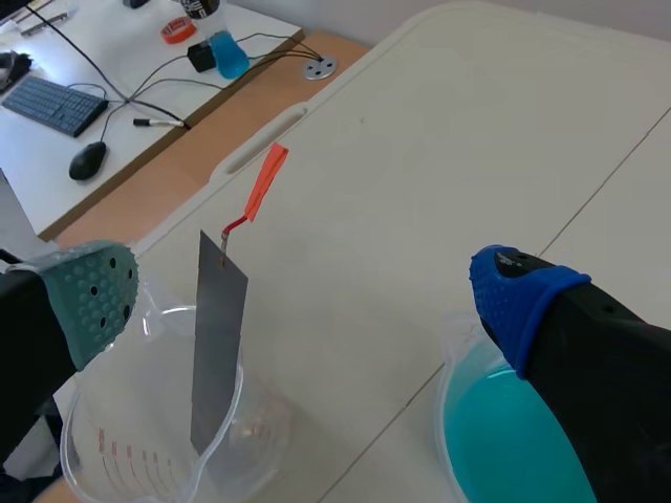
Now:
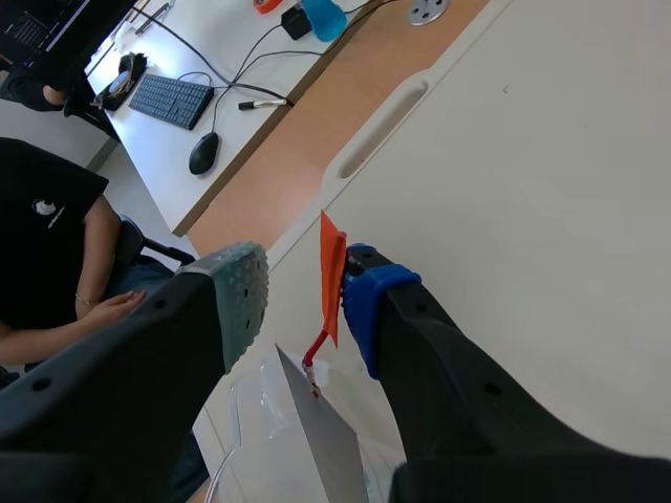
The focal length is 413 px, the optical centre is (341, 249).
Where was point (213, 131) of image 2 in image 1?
[101, 141]
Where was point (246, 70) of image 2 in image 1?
[146, 90]
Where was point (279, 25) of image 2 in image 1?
[185, 56]
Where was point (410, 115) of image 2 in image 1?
[290, 131]
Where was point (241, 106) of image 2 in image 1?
[136, 122]
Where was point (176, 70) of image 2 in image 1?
[67, 78]
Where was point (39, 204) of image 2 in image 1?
out of view
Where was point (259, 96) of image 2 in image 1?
[156, 116]
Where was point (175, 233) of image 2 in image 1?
[41, 237]
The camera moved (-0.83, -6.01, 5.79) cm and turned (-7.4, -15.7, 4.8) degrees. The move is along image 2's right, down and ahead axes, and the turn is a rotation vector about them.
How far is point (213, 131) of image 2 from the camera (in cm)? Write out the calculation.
Same point in image 1: (101, 141)
Lens distortion: small
With the camera's turn undone = (101, 141) rotated by (7.4, 15.7, -4.8) degrees = (219, 112)
Parallax in y = 112 − 131 = -19 px
Pixels from centre = 112 − 249 = -137 px
Depth = (focal length × move down − pixels from centre × move ahead) / parallax = (413 × (-6.01) − (-137) × 5.79) / (-19) = (-2482.13 − (-793.23)) / (-19) = -1688.9 / (-19) = 88.9 cm
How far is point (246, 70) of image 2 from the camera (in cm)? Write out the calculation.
Same point in image 1: (146, 90)
Lens distortion: small
With the camera's turn undone = (146, 90) rotated by (7.4, 15.7, -4.8) degrees = (251, 55)
Parallax in y = 55 − 70 = -15 px
Pixels from centre = 55 − 249 = -194 px
Depth = (focal length × move down − pixels from centre × move ahead) / parallax = (413 × (-6.01) − (-194) × 5.79) / (-15) = (-2482.13 − (-1123.26)) / (-15) = -1358.87 / (-15) = 90.6 cm
